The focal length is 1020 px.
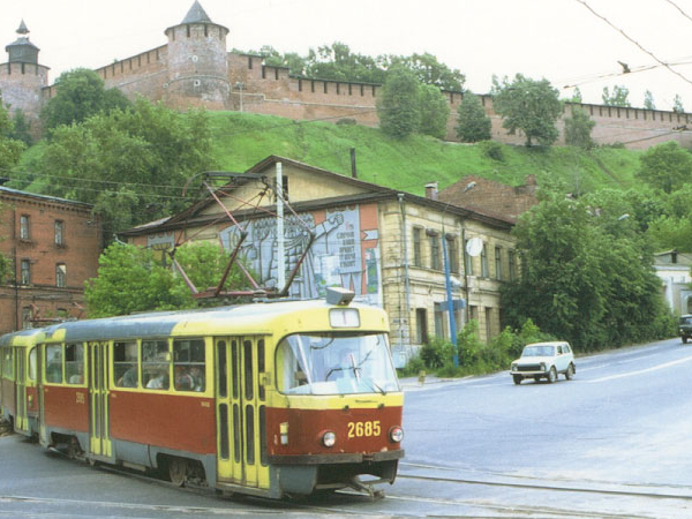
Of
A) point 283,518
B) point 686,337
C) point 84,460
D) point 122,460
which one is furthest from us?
point 686,337

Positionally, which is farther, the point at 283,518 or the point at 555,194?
the point at 555,194

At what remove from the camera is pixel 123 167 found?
2635 inches

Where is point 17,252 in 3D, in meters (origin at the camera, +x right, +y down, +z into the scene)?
(-19.61, -0.45, 60.73)

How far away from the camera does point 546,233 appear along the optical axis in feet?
177

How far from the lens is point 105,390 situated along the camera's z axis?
635 inches

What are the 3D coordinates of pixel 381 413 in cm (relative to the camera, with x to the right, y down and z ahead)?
(42, 185, 1222)

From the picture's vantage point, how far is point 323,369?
12.1 meters

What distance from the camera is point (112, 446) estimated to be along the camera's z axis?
15857 millimetres

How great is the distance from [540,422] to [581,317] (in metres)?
33.0

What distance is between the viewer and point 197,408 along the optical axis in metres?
13.1

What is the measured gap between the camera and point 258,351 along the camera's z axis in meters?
12.2

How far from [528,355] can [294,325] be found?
25238 mm

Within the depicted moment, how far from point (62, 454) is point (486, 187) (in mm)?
52221

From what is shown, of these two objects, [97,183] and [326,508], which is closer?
[326,508]

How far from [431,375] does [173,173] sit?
1257 inches

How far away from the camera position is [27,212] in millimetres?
61912

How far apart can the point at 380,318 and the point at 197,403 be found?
260cm

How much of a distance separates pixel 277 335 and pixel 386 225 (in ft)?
118

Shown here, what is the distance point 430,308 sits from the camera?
4922 centimetres

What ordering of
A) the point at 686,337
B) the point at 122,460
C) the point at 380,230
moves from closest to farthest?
the point at 122,460 < the point at 380,230 < the point at 686,337

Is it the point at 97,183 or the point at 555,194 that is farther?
the point at 97,183

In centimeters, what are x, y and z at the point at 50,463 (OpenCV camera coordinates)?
(-536, 369, 1834)
